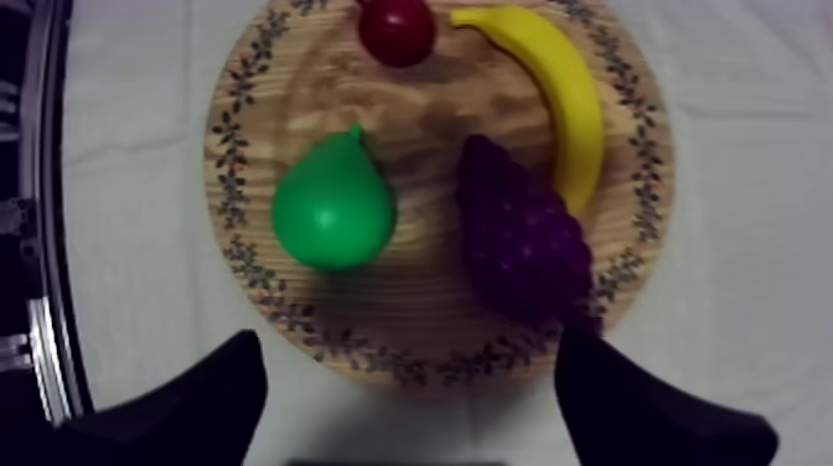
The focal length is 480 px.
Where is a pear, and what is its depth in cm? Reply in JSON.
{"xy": [331, 208], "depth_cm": 23.1}
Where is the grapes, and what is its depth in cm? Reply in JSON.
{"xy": [521, 242], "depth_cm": 24.4}
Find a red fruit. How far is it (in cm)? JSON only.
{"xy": [397, 32], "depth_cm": 25.9}
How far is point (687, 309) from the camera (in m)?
0.295
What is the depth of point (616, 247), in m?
0.283
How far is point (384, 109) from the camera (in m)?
0.292
